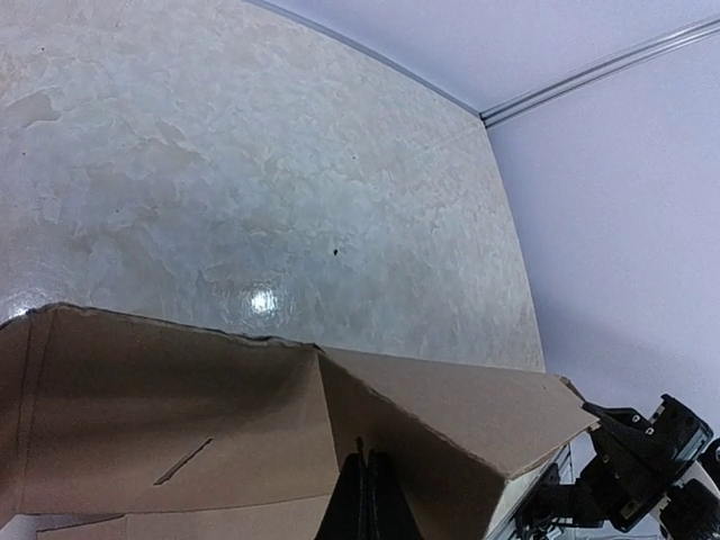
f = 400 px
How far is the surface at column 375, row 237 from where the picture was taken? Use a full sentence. The distance from the camera to the surface at column 375, row 237 is 0.425 metres.
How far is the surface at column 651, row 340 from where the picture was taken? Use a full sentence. The distance from the camera to the surface at column 651, row 340 is 0.618 metres.
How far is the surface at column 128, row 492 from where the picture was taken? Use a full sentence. The distance from the camera to the surface at column 128, row 492 is 0.182 metres.
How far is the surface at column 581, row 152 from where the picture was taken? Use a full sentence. The distance from the camera to the surface at column 581, row 152 is 0.718 metres.
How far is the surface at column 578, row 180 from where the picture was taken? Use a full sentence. The distance from the camera to the surface at column 578, row 180 is 0.725 metres.
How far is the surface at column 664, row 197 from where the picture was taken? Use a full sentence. The distance from the camera to the surface at column 664, row 197 is 0.599 metres.
